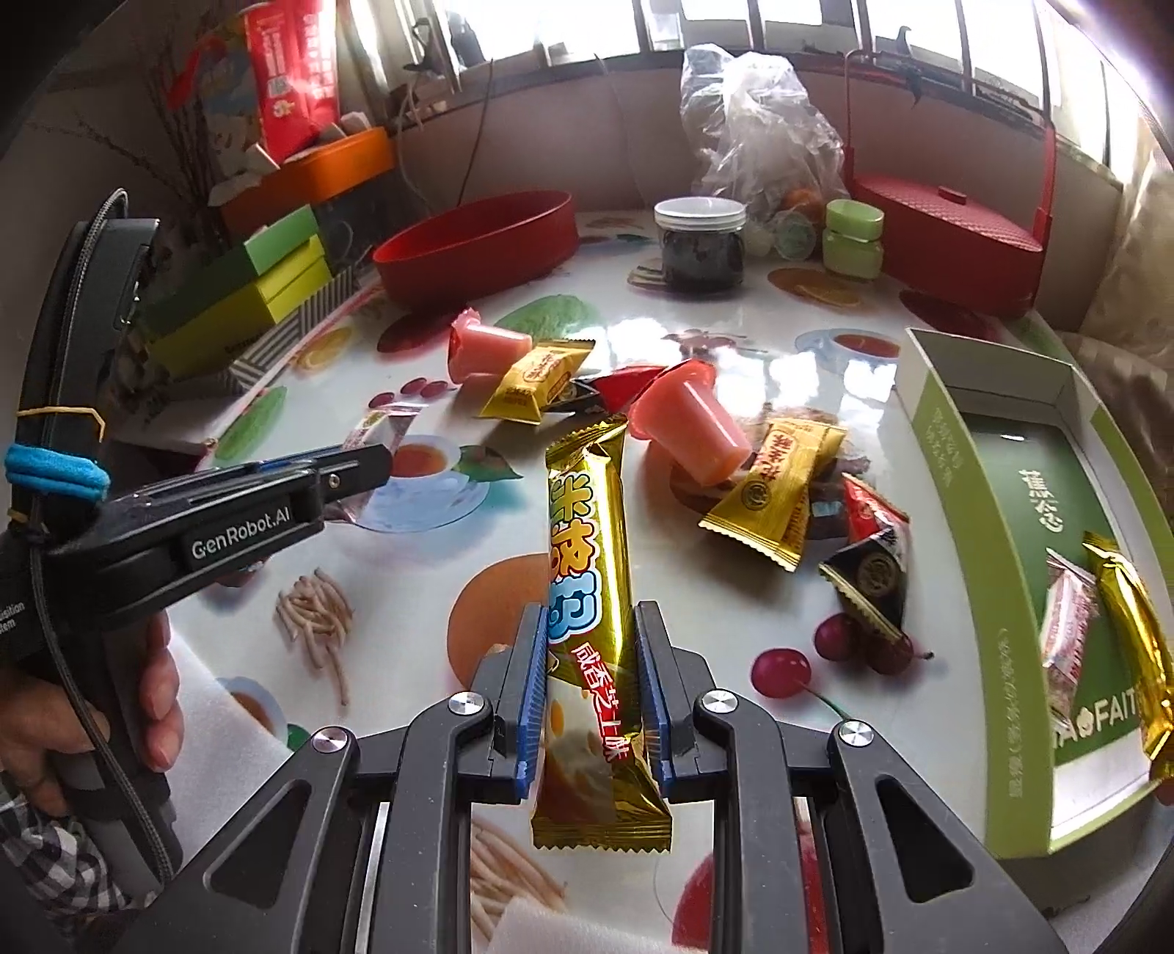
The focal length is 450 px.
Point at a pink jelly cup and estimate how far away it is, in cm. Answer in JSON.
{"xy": [679, 412], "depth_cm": 17.4}
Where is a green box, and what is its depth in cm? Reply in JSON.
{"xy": [258, 253], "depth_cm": 33.6}
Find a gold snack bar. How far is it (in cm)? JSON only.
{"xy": [596, 789], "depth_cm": 8.5}
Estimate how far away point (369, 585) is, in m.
0.186
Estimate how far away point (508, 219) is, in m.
0.464
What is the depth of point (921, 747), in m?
0.101
